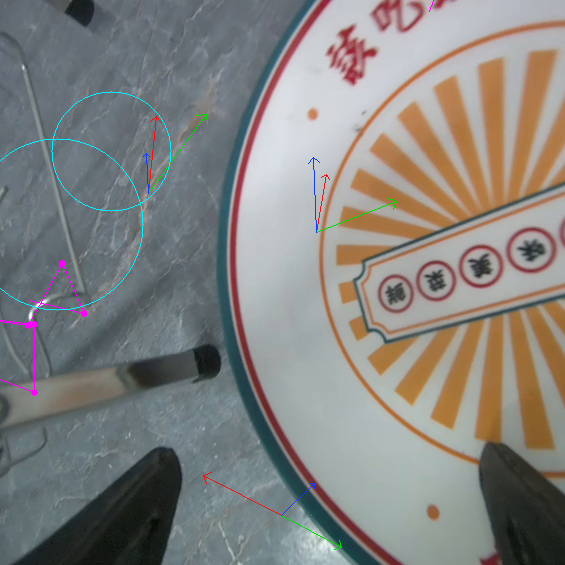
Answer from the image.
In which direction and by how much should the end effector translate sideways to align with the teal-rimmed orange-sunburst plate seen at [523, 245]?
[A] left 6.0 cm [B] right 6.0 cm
B
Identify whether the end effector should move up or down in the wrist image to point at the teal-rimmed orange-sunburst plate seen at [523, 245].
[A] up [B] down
A
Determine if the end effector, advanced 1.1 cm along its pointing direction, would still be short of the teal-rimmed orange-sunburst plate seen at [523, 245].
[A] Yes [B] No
A
